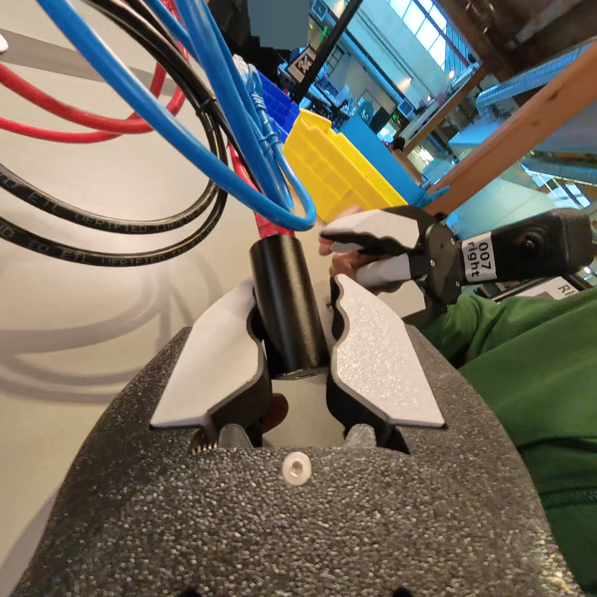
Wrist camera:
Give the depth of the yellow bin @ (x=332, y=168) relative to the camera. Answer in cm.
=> about 41.4 cm
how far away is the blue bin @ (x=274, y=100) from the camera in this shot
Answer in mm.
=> about 718 mm
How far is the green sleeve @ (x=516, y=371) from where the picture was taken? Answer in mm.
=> about 285 mm
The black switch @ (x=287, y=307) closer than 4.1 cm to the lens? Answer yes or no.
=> no
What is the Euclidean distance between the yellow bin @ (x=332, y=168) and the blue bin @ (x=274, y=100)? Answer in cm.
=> about 48.2 cm
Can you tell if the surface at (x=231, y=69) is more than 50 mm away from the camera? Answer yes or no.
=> yes
